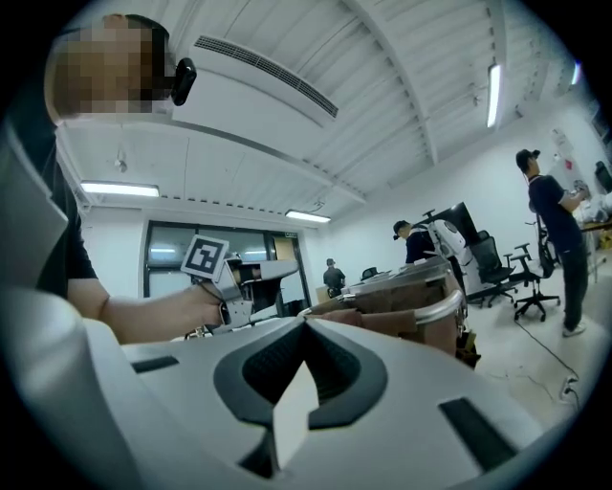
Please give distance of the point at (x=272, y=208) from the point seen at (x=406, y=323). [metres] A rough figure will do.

~3.3 meters

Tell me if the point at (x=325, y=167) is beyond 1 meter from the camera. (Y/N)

Y

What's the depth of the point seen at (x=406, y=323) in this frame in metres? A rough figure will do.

~0.2 meters

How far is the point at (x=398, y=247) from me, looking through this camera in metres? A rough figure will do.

~2.9 meters

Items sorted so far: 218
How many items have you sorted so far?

I have sorted 218 items so far.

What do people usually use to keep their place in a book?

A bookmark

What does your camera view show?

It shows a bright white room with several people working, seen past a grey gripper housing, with a person at the left holding a device that has a square black-and-white marker on it.

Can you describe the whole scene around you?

You are in a white-walled room with a ribbed white ceiling, long strip lights and a ceiling vent. A person stands close by on the left with an arm reaching forward, and other people in dark tops and caps are further back. There are black office chairs on the right, cables on the pale floor, and a brown container with a pale rim near the middle.

